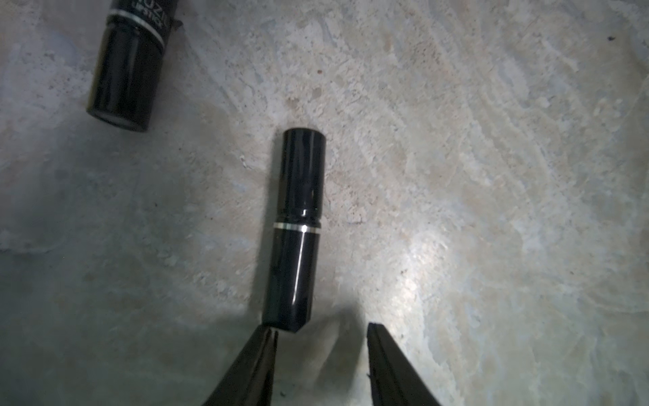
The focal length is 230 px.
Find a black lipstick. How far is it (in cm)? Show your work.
Location: (298, 228)
Edge pixels: (274, 227), (319, 232)
Size in the image = sqrt((319 - 274)**2 + (232 - 227)**2) = 45 px
Actual size ~ 1.9 cm
Distance = focal length * actual size / size in the image = 230 * 1.9 / 45 = 9.7 cm
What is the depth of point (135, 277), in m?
0.102
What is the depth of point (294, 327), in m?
0.091
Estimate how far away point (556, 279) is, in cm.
11.7
